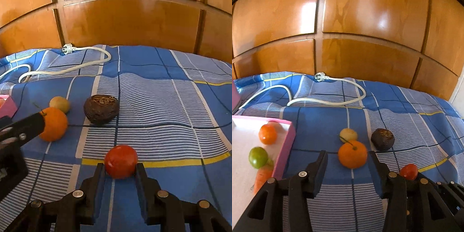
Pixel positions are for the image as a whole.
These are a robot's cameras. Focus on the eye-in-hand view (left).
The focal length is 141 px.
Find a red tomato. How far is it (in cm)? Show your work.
Location: (121, 161)
Opposite edges: (121, 145), (121, 179)
Span in the image = 179 - 145 = 34 px
True span ~ 2.9 cm
Distance = focal length * true span / span in the image = 141 * 2.9 / 34 = 12.0 cm
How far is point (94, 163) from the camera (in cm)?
13.4
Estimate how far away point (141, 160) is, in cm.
13.4
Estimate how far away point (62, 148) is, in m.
0.145
